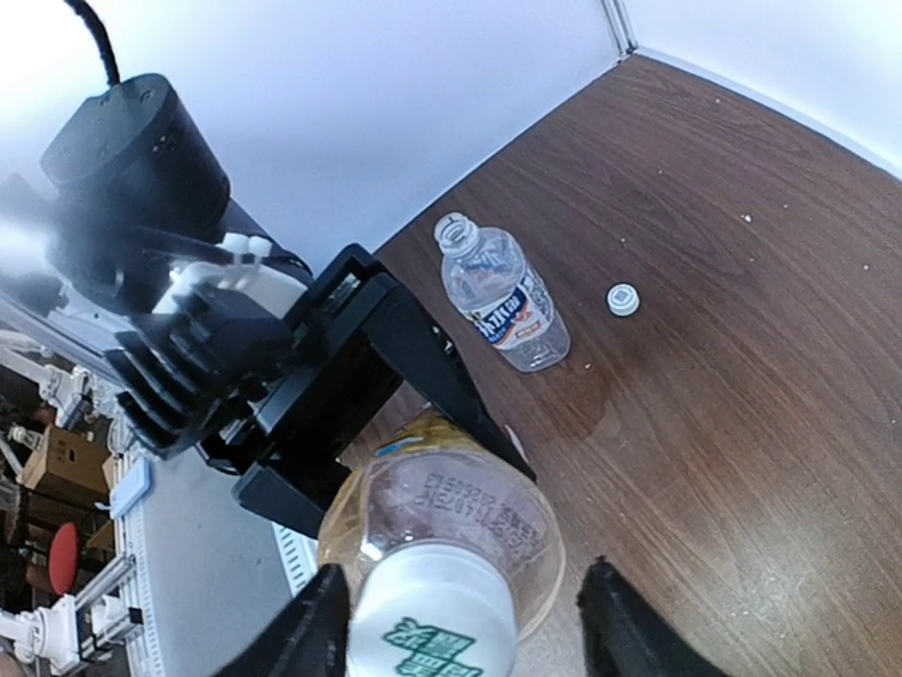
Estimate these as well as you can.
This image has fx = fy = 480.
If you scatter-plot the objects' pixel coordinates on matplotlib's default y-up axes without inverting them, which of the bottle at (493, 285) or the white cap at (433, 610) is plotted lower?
the bottle
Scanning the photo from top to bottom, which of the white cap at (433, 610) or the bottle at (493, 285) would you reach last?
the white cap
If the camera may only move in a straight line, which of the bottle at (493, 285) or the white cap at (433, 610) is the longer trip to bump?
the bottle
